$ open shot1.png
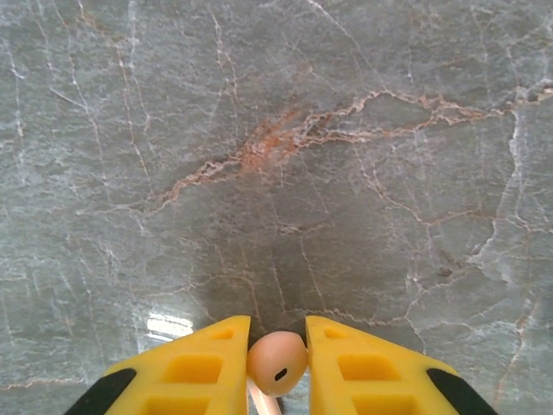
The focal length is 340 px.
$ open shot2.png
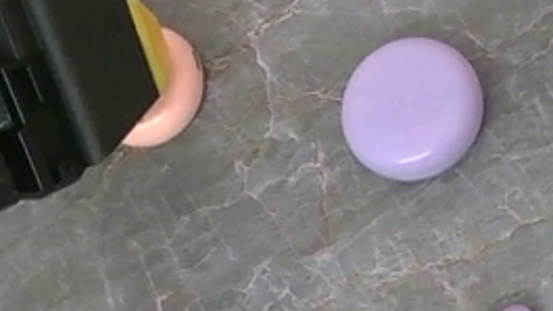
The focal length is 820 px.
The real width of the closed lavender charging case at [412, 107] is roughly 4.9 centimeters.
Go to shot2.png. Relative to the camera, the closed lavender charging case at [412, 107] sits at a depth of 27.3 centimeters.
